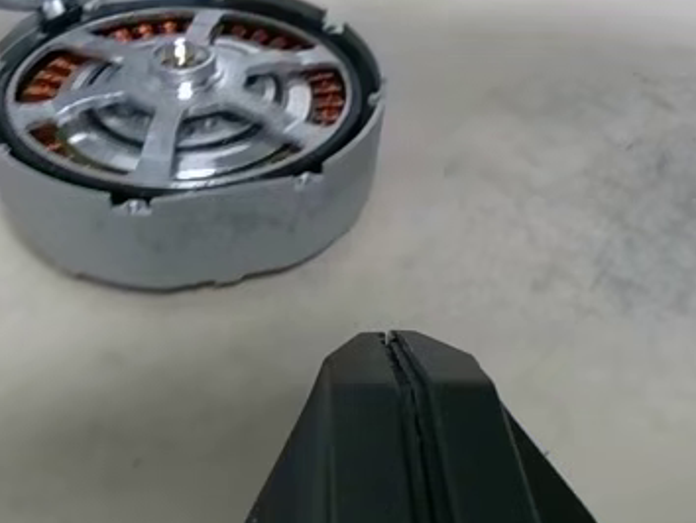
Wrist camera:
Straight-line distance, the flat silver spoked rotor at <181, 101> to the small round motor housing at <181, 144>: 1.6cm.
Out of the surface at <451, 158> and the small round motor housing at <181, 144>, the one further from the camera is the surface at <451, 158>.
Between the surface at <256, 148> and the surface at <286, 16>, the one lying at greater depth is the surface at <286, 16>.
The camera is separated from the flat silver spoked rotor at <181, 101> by 18.1cm.
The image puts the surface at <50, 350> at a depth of 15.1cm.
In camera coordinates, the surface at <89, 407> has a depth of 14.2cm.
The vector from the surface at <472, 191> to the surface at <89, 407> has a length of 10.4cm.
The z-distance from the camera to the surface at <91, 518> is 12.5cm.
